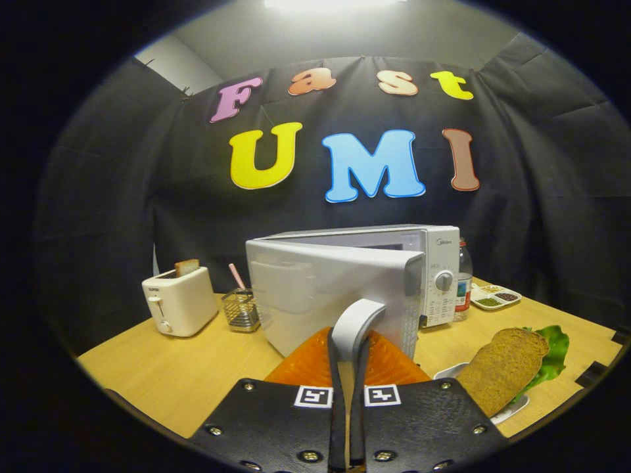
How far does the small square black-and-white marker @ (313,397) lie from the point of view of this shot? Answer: ~5.6 cm
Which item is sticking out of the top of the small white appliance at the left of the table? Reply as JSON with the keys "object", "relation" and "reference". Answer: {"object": "slice of bread", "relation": "in", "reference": "toaster"}
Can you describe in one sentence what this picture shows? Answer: A fisheye view shows a black gripper at the handle of a partly open white microwave on a wooden table, with kitchen items around it and colourful letters on a dark curtain behind.
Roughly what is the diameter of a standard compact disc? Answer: A standard compact disc is about 12 centimetres across.
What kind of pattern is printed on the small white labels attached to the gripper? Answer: They carry blocky black-and-white square patterns, like fiducial markers.
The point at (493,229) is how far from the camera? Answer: ~63.3 cm
